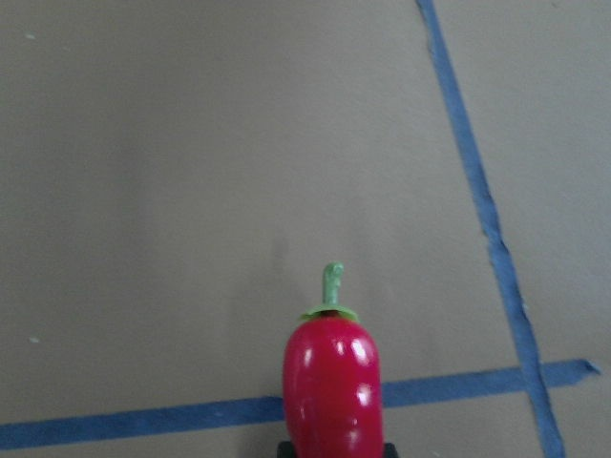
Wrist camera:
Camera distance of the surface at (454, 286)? Approx. 7.8 inches.
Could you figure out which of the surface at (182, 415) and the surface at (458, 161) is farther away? The surface at (458, 161).
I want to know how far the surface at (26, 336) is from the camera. Approx. 7.4 inches.
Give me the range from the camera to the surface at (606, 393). Approx. 7.4 inches.
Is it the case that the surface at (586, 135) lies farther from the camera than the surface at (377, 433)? Yes.
